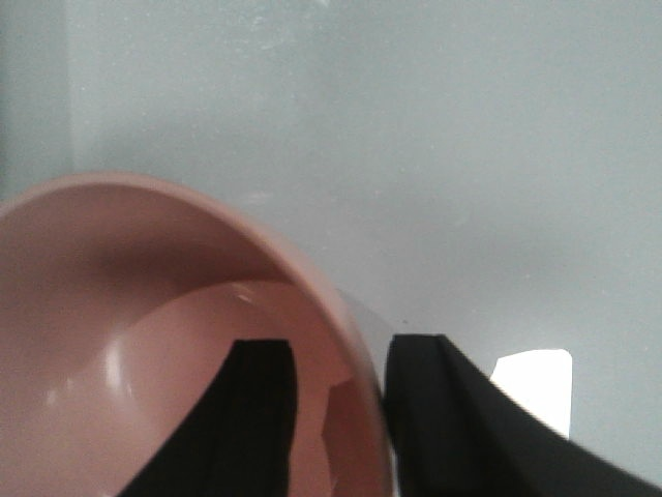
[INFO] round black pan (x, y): Round black pan not found.
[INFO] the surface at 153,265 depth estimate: 15 centimetres.
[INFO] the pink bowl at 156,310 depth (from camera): 16 centimetres.
